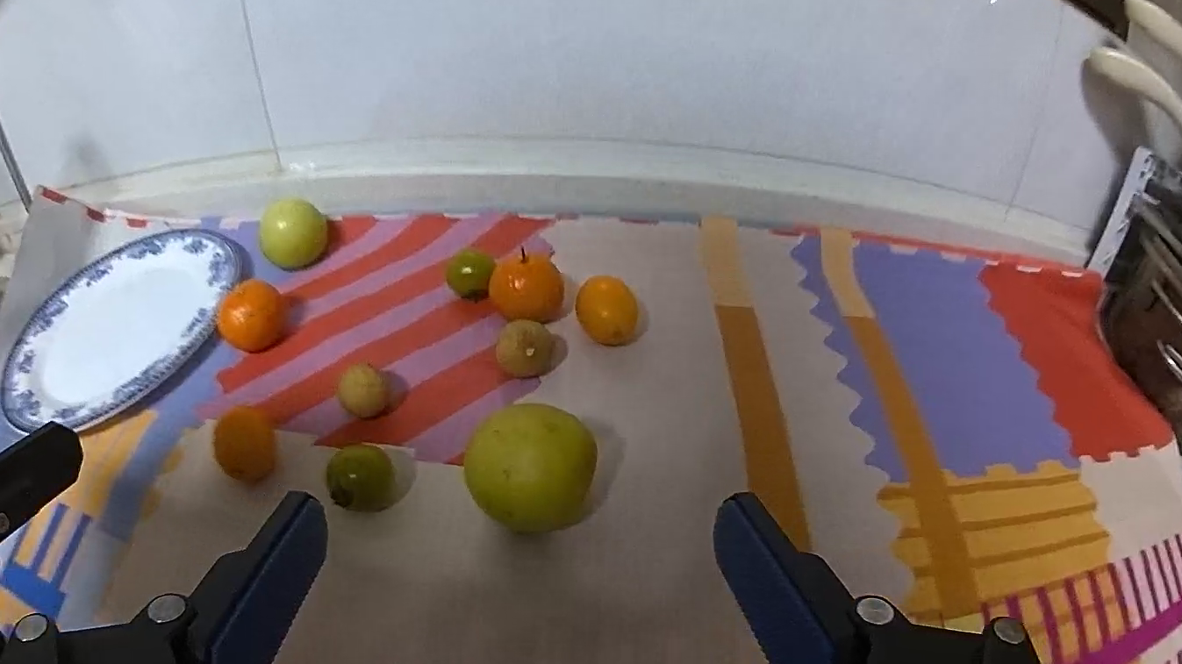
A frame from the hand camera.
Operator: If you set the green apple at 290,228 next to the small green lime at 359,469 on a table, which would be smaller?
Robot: small green lime
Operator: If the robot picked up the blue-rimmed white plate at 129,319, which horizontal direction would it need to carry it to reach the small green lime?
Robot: right
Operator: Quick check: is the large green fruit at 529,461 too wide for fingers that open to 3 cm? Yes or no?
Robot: Yes.
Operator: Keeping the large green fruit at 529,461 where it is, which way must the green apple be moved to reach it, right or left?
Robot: right
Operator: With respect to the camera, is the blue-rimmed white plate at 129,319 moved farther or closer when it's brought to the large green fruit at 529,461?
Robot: closer
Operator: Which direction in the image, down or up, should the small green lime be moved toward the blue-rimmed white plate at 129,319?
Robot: up
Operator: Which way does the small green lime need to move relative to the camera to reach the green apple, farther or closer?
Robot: farther
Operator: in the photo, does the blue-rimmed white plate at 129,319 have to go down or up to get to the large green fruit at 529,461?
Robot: down
